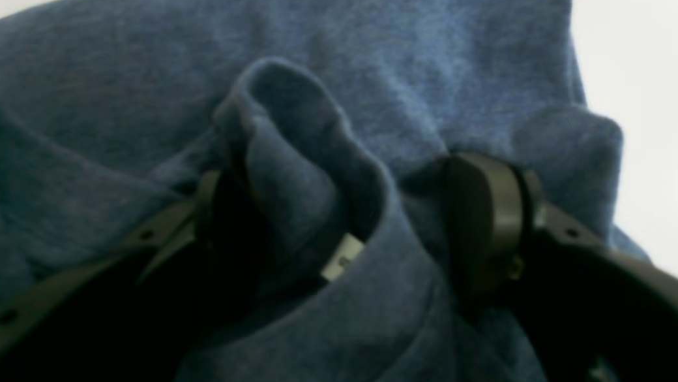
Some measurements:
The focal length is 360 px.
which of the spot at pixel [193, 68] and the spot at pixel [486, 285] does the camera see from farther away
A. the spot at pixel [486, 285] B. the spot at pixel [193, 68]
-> B
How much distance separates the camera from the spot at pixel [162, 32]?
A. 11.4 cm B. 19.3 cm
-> A
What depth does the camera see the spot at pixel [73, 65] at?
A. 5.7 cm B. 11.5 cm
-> B
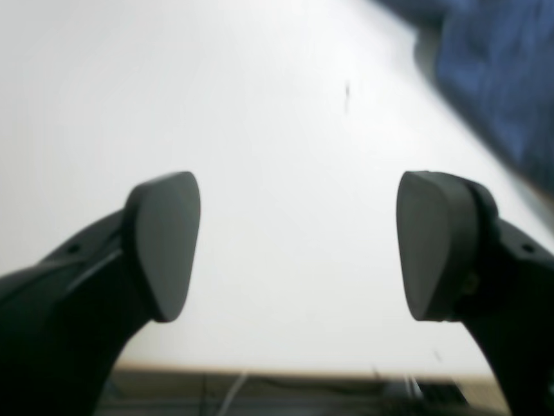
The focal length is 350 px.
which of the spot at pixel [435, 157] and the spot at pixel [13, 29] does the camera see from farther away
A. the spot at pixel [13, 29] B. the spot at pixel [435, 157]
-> A
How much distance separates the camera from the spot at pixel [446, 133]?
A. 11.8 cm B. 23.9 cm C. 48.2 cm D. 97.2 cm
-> B
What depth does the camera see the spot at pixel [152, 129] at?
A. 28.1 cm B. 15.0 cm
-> A
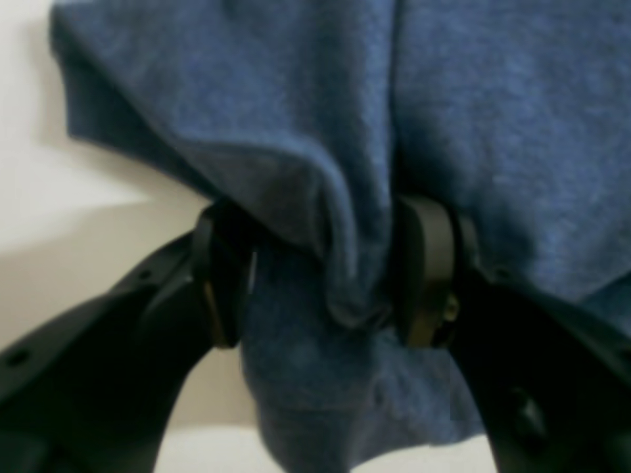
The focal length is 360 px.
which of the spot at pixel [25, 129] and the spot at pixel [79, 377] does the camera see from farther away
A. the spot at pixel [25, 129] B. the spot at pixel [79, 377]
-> A
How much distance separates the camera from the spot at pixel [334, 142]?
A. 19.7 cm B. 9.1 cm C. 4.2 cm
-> B
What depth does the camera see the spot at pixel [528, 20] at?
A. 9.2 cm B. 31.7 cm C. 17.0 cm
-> A
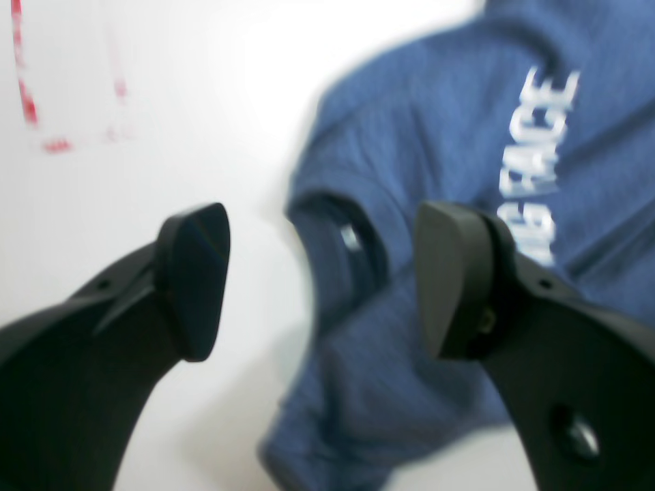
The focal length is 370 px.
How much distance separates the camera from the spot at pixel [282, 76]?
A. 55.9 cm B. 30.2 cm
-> B
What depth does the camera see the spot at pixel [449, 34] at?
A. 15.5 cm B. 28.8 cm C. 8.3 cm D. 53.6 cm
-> B
